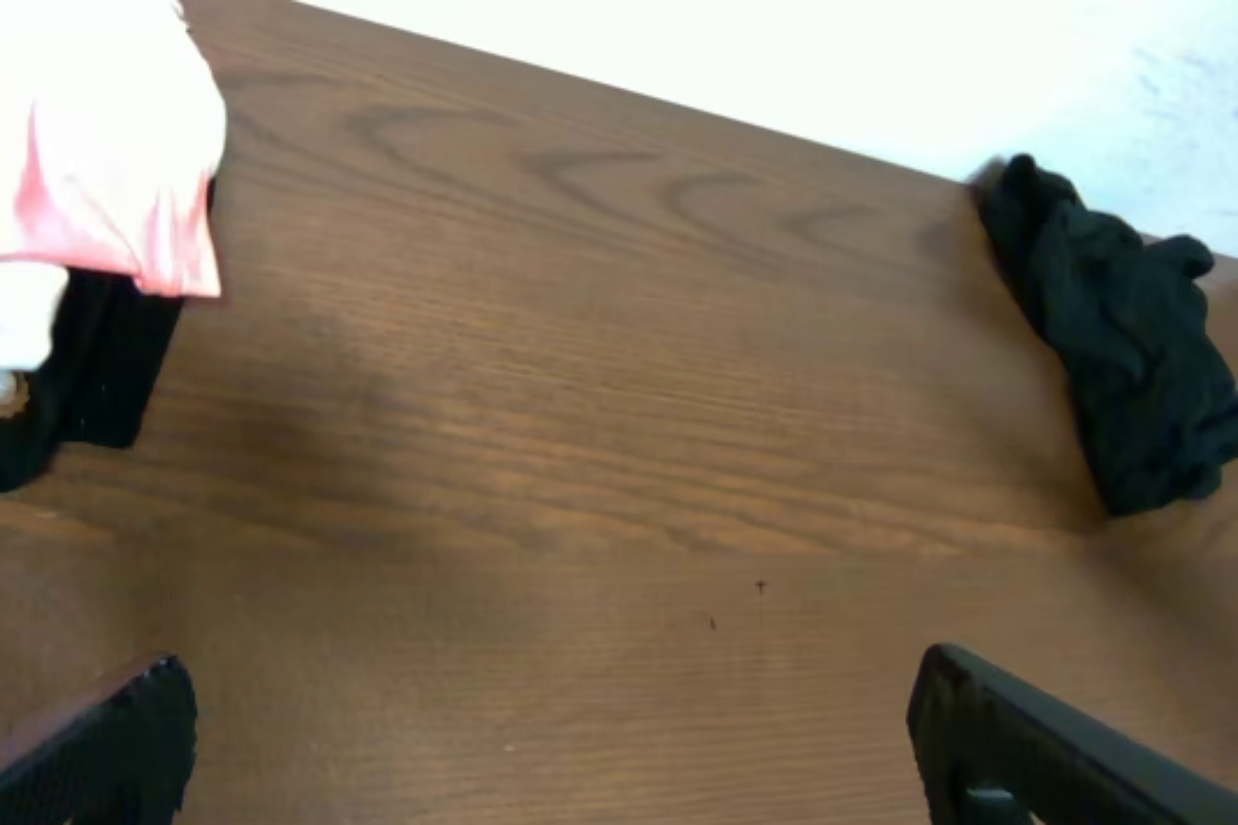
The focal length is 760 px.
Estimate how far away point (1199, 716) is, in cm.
45.2
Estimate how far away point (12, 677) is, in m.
0.25
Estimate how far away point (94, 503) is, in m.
0.28
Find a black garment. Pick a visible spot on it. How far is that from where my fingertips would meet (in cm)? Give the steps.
Where the fingertips would meet: at (530, 686), depth ≈ 9.5 cm
Black garment: at (1106, 293), depth ≈ 59.2 cm
Forward = object depth - fingertip depth = 59.2 - 9.5 = 49.7 cm
Right of the fingertips ≈ 45.2 cm
Down from the fingertips ≈ -13.3 cm
Straight-line distance = √(forward² + right² + down²) = √(49.7² + 45.2² + (-13.3)²) = 68.5 cm
